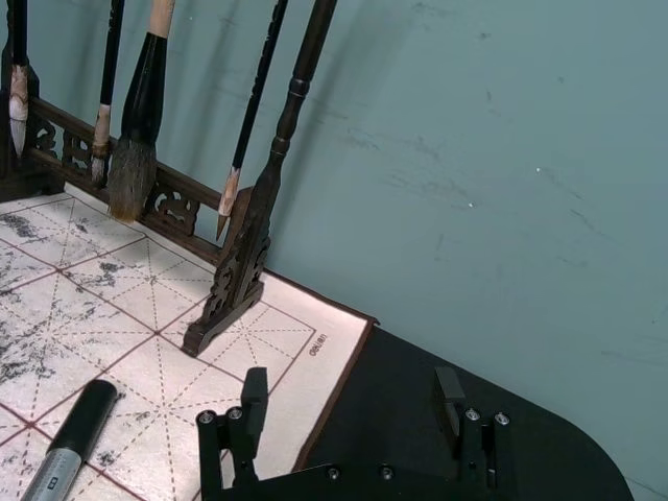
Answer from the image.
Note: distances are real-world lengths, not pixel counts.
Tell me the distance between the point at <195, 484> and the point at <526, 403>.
About 304 millimetres.

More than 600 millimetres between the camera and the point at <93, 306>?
No.

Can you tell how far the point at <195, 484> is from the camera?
Depth: 229 millimetres.

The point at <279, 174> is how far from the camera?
Roughly 291 millimetres from the viewpoint.

